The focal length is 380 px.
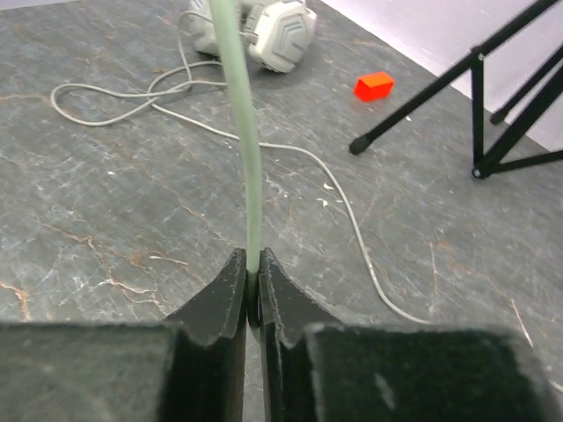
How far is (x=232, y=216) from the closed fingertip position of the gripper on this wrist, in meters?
0.224

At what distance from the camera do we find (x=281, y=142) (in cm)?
45.5

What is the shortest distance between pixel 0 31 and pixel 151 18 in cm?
20.8

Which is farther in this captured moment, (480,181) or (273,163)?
(480,181)

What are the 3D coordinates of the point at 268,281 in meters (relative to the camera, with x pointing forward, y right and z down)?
(0.106, -0.004, 0.020)

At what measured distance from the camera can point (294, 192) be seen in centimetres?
40.7

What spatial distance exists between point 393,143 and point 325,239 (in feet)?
0.646

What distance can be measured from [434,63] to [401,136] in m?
0.234

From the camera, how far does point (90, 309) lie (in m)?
0.283

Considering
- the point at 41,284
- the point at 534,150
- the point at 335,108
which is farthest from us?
the point at 534,150

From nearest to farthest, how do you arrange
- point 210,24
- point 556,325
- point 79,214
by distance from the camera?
point 79,214 < point 556,325 < point 210,24

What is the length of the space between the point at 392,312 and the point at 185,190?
227 millimetres

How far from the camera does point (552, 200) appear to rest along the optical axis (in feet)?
1.613

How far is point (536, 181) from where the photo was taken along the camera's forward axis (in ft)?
1.680

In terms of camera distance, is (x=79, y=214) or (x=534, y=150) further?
(x=534, y=150)

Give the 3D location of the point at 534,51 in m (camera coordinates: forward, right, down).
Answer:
(0.562, 0.359, -0.227)

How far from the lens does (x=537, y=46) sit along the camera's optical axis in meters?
0.557

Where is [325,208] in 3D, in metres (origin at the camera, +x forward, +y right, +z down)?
(0.402, 0.045, -0.002)

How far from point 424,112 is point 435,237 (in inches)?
9.26

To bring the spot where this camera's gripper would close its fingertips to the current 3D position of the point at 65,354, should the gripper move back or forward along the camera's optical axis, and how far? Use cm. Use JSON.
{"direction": "back", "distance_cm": 11.8}

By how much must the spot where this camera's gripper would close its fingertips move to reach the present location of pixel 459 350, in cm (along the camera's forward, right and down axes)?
(-11.5, 2.7, -0.5)

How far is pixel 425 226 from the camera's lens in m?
0.417

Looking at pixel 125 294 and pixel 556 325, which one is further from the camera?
pixel 556 325

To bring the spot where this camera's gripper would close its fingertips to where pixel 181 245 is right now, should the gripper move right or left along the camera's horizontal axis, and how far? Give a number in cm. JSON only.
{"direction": "left", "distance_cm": 7.9}

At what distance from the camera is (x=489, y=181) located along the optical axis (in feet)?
1.612

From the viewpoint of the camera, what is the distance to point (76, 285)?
0.293 meters

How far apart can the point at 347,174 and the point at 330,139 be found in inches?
2.38
